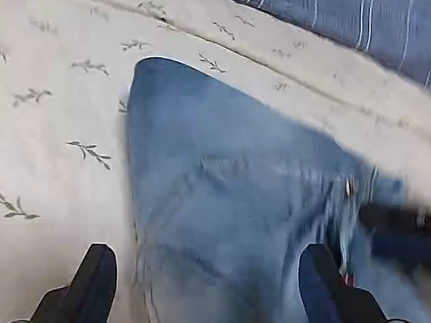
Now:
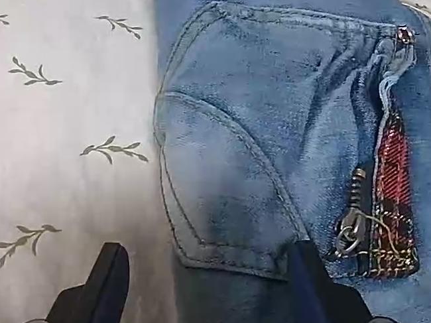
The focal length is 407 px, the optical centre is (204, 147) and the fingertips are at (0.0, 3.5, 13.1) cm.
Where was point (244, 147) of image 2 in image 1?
[230, 300]
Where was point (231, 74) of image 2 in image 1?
[215, 230]
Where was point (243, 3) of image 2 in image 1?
[222, 158]
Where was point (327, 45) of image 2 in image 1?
[296, 197]
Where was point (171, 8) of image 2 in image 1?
[154, 157]
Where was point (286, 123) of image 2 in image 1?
[264, 273]
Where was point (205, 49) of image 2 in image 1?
[191, 206]
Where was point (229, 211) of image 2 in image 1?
out of view
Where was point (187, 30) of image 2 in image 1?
[174, 187]
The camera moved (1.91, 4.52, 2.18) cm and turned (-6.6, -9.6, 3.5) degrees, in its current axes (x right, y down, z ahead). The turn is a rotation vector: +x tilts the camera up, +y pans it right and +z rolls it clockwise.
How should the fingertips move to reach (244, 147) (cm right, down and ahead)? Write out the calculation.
Same point in image 1: (230, 300)
Lens distortion: too large to triangulate
Depth ≈ 12.9 cm
Right of the camera = (x - centre x) * depth / focal length = (244 - 204) * 12.9 / 407 = 1.3 cm
Down from the camera = (y - centre y) * depth / focal length = (147 - 147) * 12.9 / 407 = 0.0 cm
Offset = (right, down, depth) - fingertips = (1.3, 0.0, 12.9) - (0.0, 3.5, 13.1) = (1.3, -3.5, -0.2) cm
Would the fingertips close on that exact spot? no
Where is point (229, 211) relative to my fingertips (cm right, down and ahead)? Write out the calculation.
Same point in image 1: out of view, so can't triangulate
Depth ≈ 12.2 cm
Right of the camera = (x - centre x) * depth / focal length = (229 - 204) * 12.2 / 407 = 0.7 cm
Down from the camera = (y - centre y) * depth / focal length = (211 - 147) * 12.2 / 407 = 1.9 cm
Offset = (right, down, depth) - fingertips = (0.7, 1.9, 12.2) - (0.0, 3.5, 13.1) = (0.7, -1.6, -0.9) cm
Would the fingertips close on that exact spot? maybe
